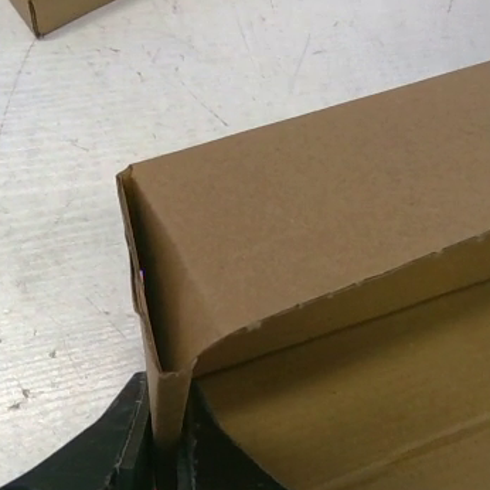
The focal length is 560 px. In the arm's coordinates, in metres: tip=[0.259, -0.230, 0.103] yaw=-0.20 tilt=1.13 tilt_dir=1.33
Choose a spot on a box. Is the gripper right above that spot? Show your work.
Box: at (286, 286)
Spot straight below the gripper: (169, 391)
Error right in the picture: about 0.019 m
Error up in the picture: about 0.013 m
Picture right, in the arm's axes = (cos(yaw), sin(yaw)) = (cos(-0.20), sin(-0.20)) = (0.980, -0.199)
Picture up, in the arm's axes = (-sin(yaw), cos(yaw)) = (0.199, 0.980)
Move = error right * picture right + error up * picture up = 0.019 * (0.980, -0.199) + 0.013 * (0.199, 0.980) = (0.021, 0.009) m
Goal = tip + move = (0.259, -0.230) + (0.021, 0.009) = (0.280, -0.221) m
Length of the move = sqrt(0.021^2 + 0.009^2) = 0.023 m
Lined up (within 0.02 m)? 0.023 >= 0.02, so no
